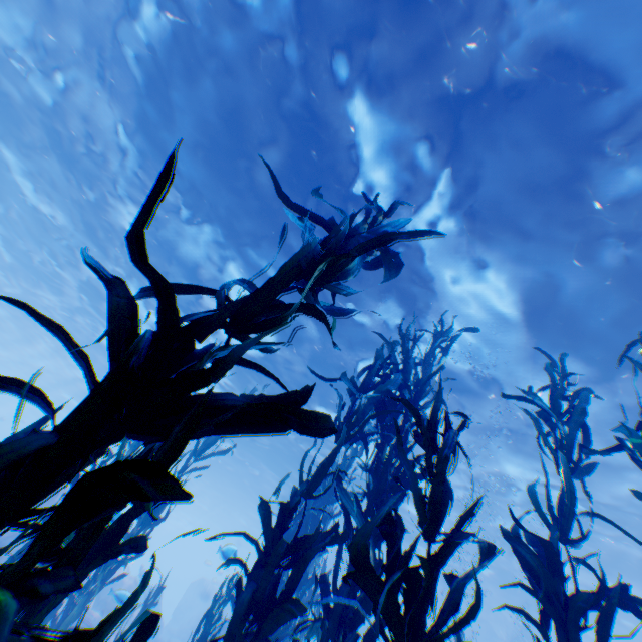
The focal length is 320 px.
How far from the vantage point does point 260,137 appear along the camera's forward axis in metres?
9.30

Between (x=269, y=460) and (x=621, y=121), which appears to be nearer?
(x=621, y=121)

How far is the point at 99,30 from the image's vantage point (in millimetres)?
9336

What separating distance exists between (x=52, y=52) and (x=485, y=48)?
13060mm

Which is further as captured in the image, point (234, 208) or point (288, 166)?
point (234, 208)

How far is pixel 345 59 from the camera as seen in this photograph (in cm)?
738

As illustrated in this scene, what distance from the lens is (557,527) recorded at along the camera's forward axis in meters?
2.93

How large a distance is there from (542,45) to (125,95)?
11.4m

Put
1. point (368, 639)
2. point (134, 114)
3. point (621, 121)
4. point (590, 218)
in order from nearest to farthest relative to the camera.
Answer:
point (368, 639) < point (621, 121) < point (590, 218) < point (134, 114)

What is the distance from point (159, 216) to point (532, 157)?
1259 centimetres

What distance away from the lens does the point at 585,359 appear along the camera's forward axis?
367 inches

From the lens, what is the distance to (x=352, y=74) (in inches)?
295

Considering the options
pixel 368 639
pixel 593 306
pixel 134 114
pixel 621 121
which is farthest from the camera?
pixel 134 114

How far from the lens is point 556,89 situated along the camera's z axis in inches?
248

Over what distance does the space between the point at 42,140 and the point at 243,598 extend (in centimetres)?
1785

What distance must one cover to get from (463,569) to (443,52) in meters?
27.1

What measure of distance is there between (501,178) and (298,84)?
547 cm

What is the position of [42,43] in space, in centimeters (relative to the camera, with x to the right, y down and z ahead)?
(-900, -896, 1038)

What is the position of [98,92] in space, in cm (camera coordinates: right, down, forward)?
(-735, -755, 1062)

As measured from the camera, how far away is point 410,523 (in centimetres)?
2023

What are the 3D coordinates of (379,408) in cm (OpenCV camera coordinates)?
(77, 115, 421)

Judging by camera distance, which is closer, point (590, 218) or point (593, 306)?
point (590, 218)

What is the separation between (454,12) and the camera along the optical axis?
20.4 feet
